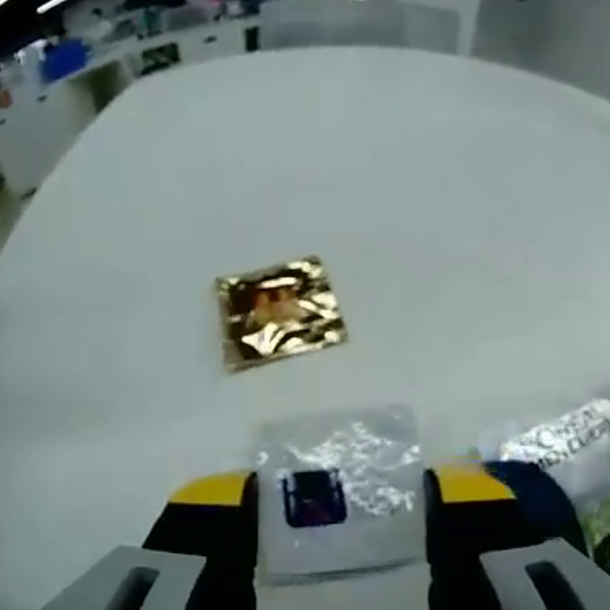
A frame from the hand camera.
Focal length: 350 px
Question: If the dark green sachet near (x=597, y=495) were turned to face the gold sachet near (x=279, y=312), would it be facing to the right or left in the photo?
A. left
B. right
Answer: A

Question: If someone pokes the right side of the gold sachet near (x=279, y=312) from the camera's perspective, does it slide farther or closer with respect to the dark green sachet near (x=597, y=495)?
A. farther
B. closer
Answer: A

